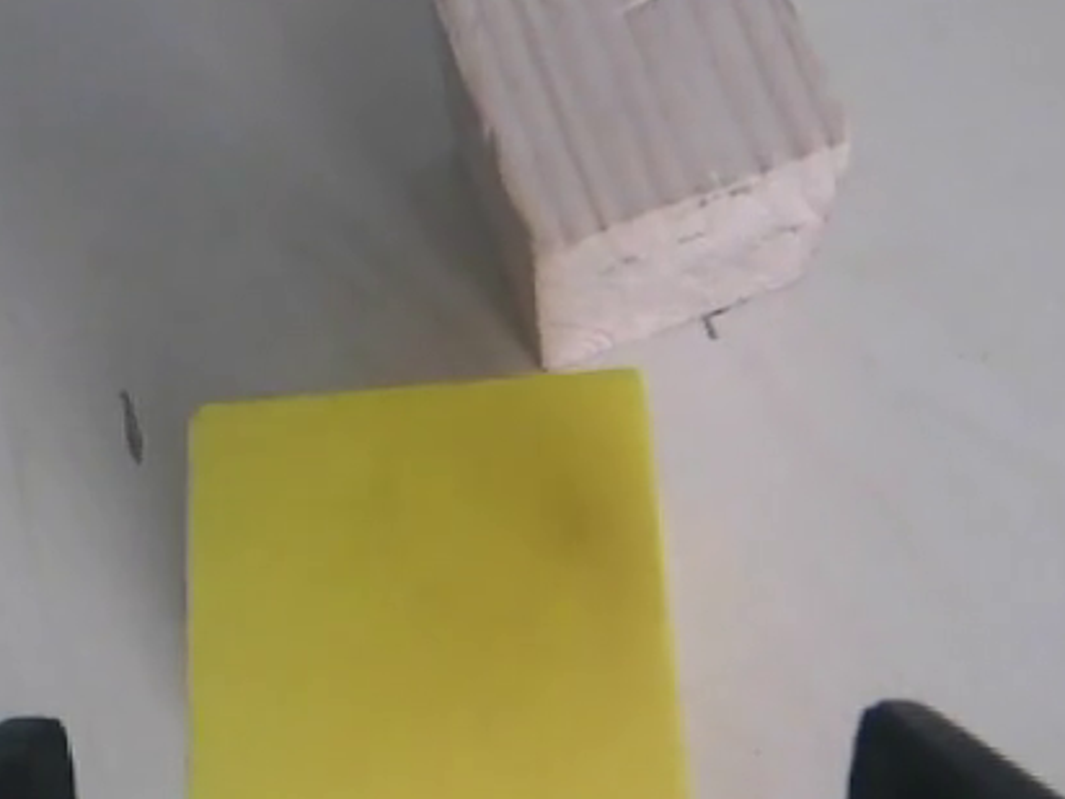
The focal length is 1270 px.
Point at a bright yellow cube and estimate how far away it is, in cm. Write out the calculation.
Position in the image: (432, 668)
Opposite edges: (192, 638), (665, 612)
Size in the image = sqrt((665 - 192)^2 + (638 - 612)^2) = 474 px
Actual size: about 5.8 cm
Distance = focal length * actual size / size in the image = 1270 * 5.8 / 474 = 15.5 cm
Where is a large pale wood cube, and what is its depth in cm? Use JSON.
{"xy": [644, 109], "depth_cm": 18.8}
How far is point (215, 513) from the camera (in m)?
0.16
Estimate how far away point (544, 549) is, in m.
0.16
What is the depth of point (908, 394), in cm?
22.2
